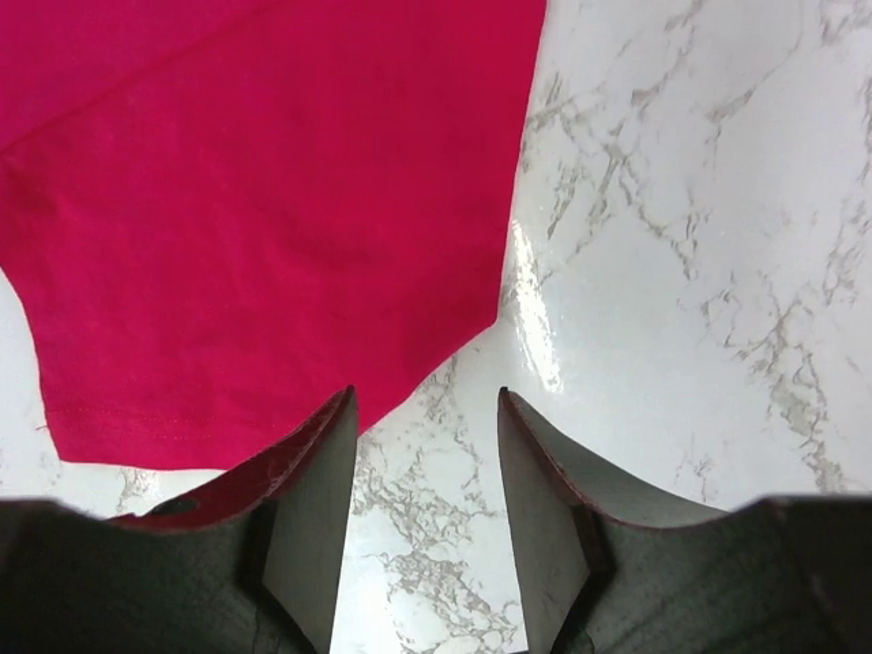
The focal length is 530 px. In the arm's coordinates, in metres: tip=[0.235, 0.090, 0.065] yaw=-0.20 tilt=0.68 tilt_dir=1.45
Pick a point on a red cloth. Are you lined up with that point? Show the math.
Red cloth: at (255, 194)
Going straight down, the gripper lands at: (436, 356)
Error right in the picture ≈ -0.064 m
Error up in the picture ≈ 0.060 m
Picture right, in the arm's axes = (cos(yaw), sin(yaw)) = (cos(-0.20), sin(-0.20)) = (0.980, -0.199)
Picture up, in the arm's axes = (-sin(yaw), cos(yaw)) = (0.199, 0.980)
Move = error right × picture right + error up × picture up = -0.064 × (0.980, -0.199) + 0.060 × (0.199, 0.980) = (-0.051, 0.072) m
Target = tip + move = (0.235, 0.090) + (-0.051, 0.072) = (0.184, 0.162) m
Distance to move = √((-0.051)² + 0.072²) = 0.088 m
Lined up (within 0.02 m)? 0.088 ≥ 0.02, so no
